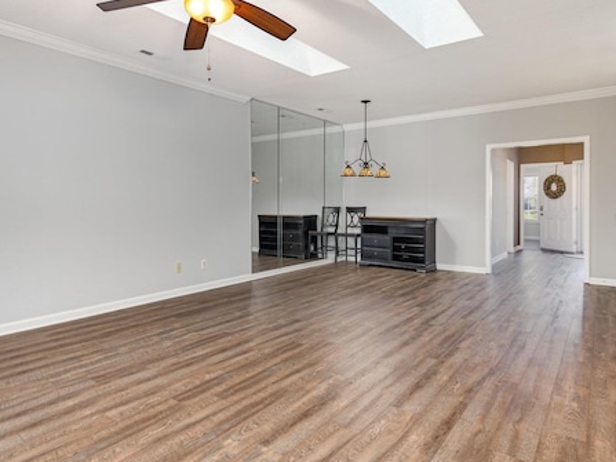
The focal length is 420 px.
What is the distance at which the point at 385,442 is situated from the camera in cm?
214

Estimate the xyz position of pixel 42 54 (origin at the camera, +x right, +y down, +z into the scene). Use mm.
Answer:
(-2477, -1643, 3687)

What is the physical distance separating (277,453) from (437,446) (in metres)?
0.76

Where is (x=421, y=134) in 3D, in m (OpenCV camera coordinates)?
(1.93, -1.68, 7.33)

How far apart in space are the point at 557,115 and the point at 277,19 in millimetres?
5119

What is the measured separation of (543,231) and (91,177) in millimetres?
10196

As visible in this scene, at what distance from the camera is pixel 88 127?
13.4 feet

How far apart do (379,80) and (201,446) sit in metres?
4.51

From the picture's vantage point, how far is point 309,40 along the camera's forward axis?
3.92 metres

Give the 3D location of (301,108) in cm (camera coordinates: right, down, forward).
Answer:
(-13, -201, 679)

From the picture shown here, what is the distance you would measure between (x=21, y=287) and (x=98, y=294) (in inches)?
29.4

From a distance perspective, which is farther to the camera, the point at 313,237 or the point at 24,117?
the point at 313,237

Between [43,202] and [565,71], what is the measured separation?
18.8ft

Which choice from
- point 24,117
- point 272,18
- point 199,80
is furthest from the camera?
point 199,80

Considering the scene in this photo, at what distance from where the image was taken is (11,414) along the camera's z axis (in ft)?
7.55

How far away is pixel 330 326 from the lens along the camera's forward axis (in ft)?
13.1

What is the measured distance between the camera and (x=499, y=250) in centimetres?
870

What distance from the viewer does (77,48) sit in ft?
12.8

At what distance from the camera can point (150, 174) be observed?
4.69 metres

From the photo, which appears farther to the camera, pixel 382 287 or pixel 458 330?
pixel 382 287

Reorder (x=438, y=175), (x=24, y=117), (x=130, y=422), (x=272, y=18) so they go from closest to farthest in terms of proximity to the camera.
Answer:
(x=130, y=422), (x=272, y=18), (x=24, y=117), (x=438, y=175)

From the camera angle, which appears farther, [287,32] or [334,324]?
[334,324]

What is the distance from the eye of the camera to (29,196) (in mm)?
3666
